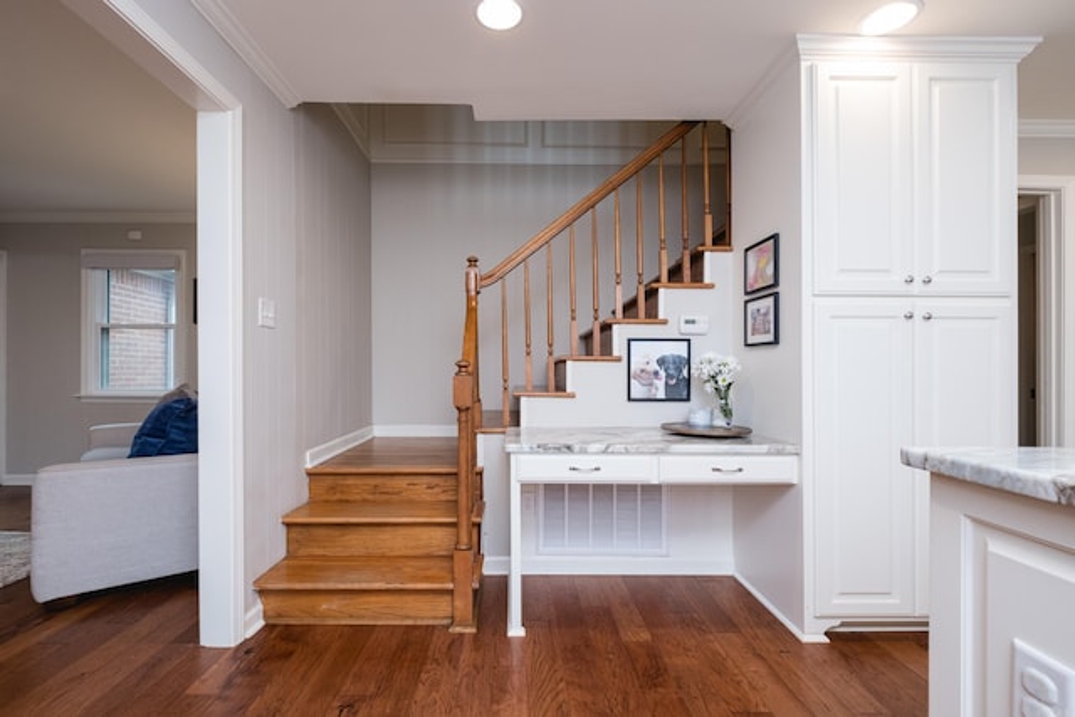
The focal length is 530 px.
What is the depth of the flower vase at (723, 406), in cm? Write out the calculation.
Opposite edges: (722, 386), (724, 426)
True size ≈ 19.5 cm
Size in pixels = √((724 - 722)² + (426 - 386)²) = 40 px
Depth = focal length · true size / size in pixels = 530 · 19.5 / 40 = 258.4 cm
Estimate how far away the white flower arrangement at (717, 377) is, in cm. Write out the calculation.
Opposite edges: (692, 369), (742, 369)
True size ≈ 24.0 cm
Size in pixels = 742 - 692 = 50 px
Depth = focal length · true size / size in pixels = 530 · 24.0 / 50 = 254.4 cm
